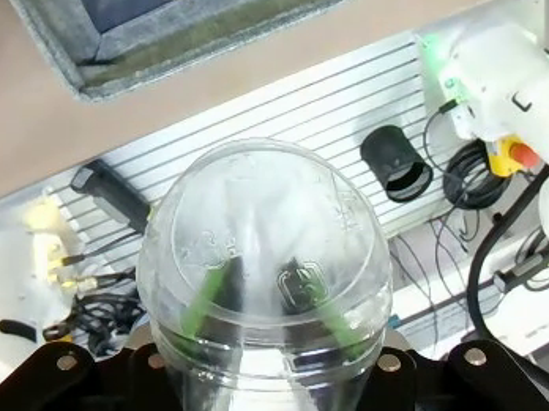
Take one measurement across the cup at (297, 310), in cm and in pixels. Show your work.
True size ≈ 4.7 cm
Edges: (159, 348), (390, 285)
Size in pixels = √((390 - 159)² + (348 - 285)²) = 239 px
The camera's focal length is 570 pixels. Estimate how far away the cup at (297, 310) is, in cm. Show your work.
Distance from the camera = focal length · true size / size in pixels = 570 · 4.7 / 239 = 11.2 cm
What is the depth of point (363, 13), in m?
0.59
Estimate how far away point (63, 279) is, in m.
0.84
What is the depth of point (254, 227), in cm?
11.1
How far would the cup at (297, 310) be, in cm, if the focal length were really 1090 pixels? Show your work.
Distance from the camera = focal length · true size / size in pixels = 1090 · 4.7 / 239 = 21.4 cm
